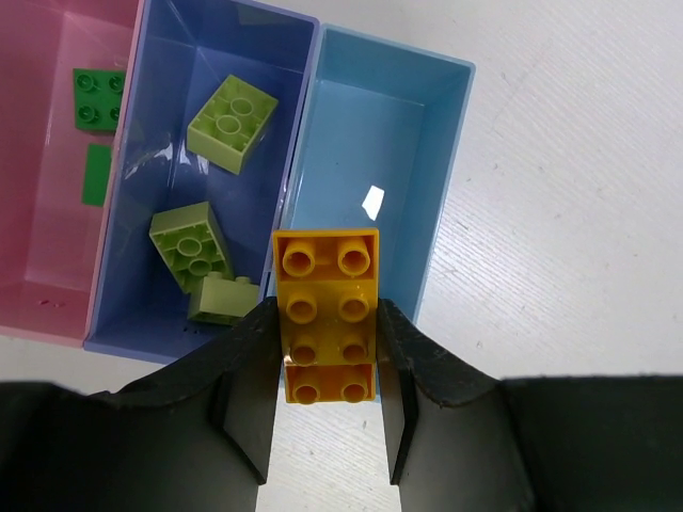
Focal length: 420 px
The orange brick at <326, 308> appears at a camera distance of 13.7 cm.
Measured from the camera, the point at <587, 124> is 27.4 cm away.
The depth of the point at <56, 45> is 23.2 cm.
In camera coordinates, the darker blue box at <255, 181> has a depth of 25.4 cm.
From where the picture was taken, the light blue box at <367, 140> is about 25.8 cm away.
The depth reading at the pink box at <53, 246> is 24.6 cm.
